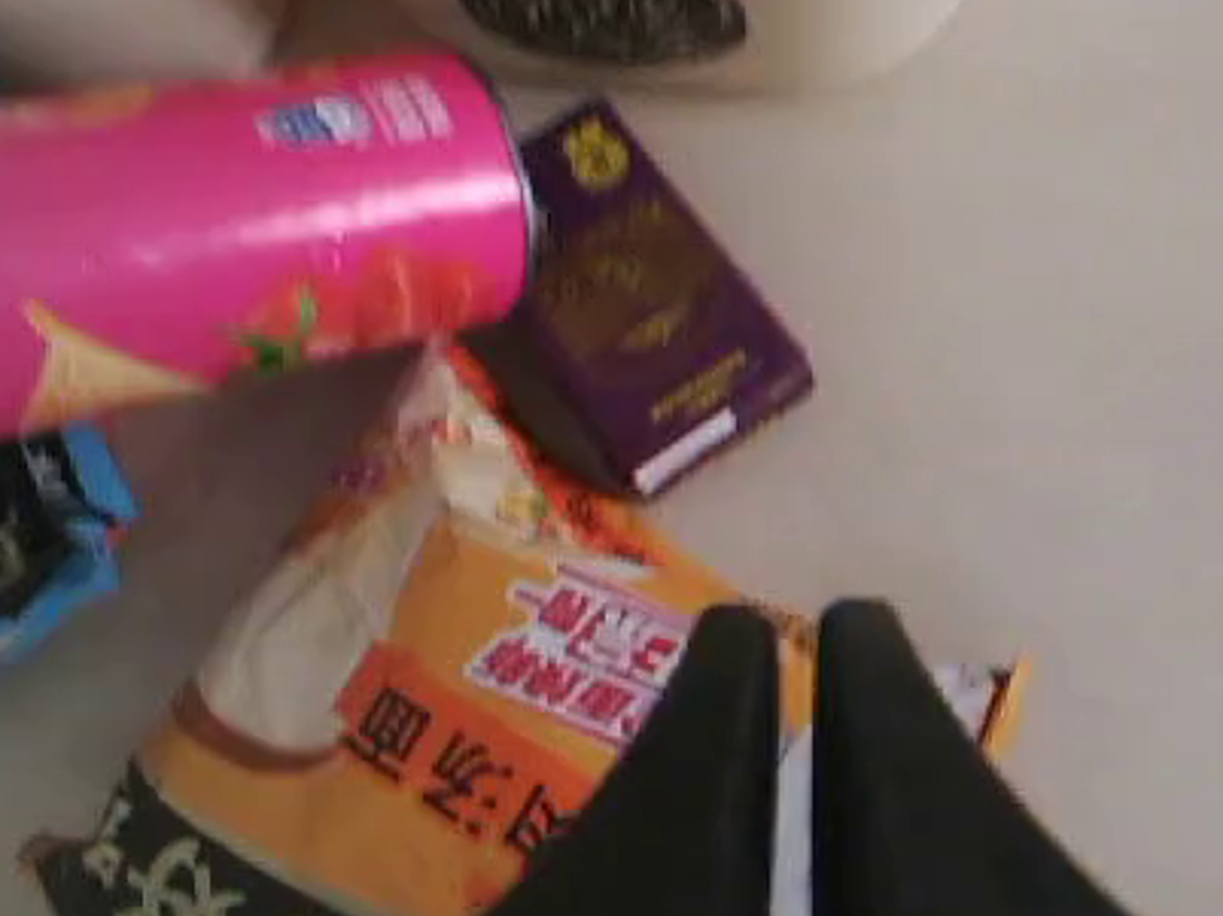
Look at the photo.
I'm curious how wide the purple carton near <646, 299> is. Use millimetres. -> around 50mm
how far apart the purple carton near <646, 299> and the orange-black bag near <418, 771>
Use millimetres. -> around 112mm
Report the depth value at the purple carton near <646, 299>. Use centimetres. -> around 34.5cm
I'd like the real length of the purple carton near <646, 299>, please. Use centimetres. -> around 8.7cm
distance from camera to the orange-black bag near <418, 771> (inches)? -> around 11.7in
